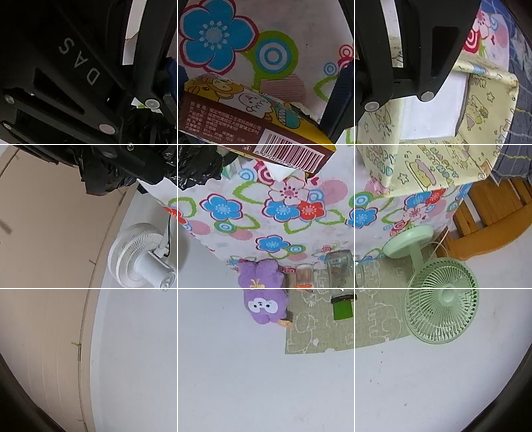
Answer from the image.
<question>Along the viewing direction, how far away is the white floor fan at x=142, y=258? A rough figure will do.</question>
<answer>65 cm.</answer>
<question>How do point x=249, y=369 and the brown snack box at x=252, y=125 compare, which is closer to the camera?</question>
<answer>The brown snack box at x=252, y=125.</answer>
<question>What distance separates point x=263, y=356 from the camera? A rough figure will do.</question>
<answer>51 cm.</answer>
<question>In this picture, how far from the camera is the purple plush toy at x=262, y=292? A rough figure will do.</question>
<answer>54 cm.</answer>
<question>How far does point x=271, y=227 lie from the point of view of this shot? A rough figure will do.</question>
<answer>43 cm.</answer>
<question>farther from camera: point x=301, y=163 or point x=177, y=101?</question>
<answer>Point x=301, y=163.</answer>
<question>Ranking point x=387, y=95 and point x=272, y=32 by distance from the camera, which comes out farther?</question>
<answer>Point x=272, y=32.</answer>
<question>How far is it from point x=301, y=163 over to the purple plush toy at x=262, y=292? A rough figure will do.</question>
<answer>52 cm.</answer>
